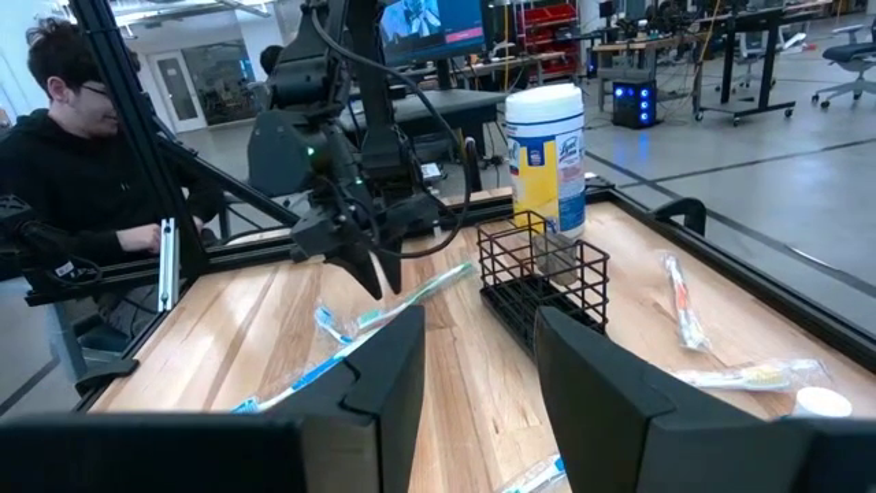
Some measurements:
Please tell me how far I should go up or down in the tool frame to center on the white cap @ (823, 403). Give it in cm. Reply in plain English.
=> 17 cm down in the tool frame.
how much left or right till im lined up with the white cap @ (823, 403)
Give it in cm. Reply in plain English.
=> It comes to 28 cm right.
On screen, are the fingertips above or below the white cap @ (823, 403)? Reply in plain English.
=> In the shot, the fingertips are above the white cap @ (823, 403).
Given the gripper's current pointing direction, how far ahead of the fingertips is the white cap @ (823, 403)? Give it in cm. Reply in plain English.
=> That'd be 18 cm.
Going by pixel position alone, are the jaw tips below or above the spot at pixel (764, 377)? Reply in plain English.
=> The jaw tips appear above the spot at pixel (764, 377) in the picture.
